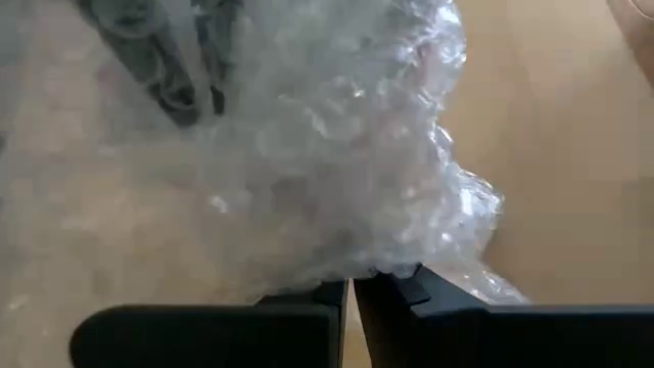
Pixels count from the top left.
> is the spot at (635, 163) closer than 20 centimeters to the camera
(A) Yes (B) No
A
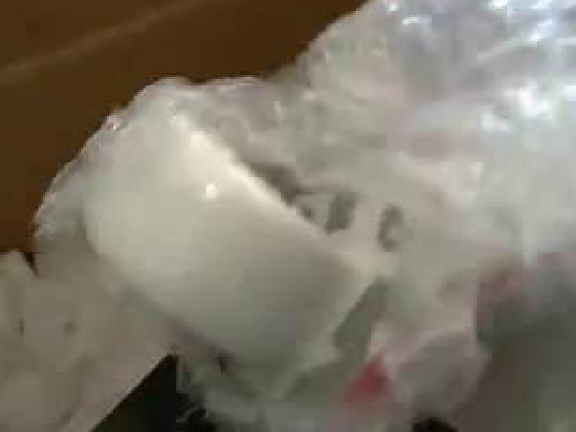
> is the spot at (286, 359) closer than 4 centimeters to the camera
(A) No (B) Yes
A
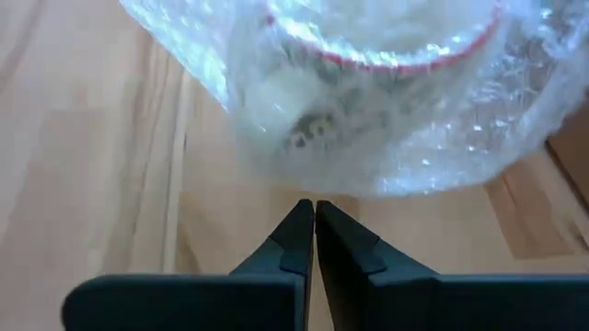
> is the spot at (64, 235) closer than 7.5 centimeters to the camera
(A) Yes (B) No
B
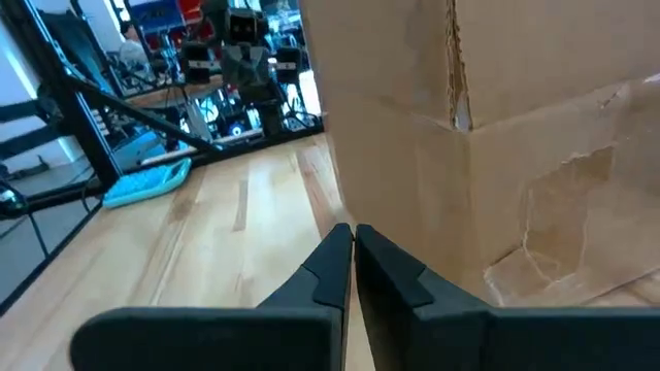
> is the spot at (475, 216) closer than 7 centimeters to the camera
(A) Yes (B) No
B
